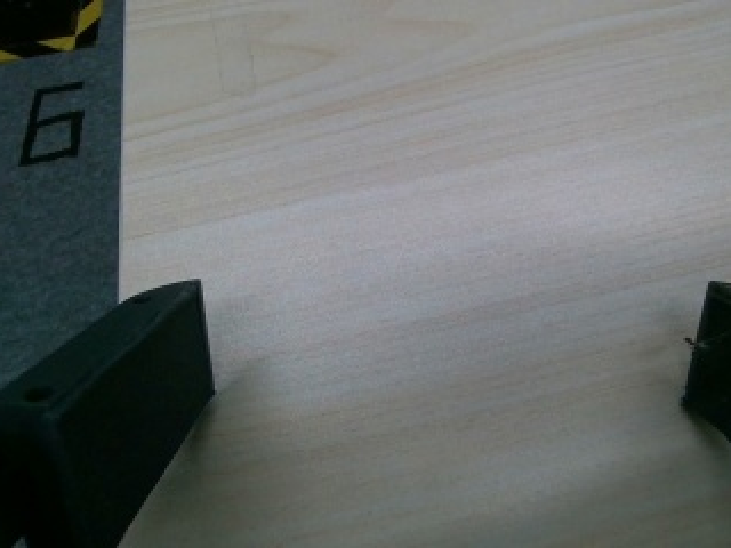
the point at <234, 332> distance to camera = 11 cm
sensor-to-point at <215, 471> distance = 10 cm
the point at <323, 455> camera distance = 10 cm
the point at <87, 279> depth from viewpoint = 89 cm
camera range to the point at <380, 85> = 14 cm
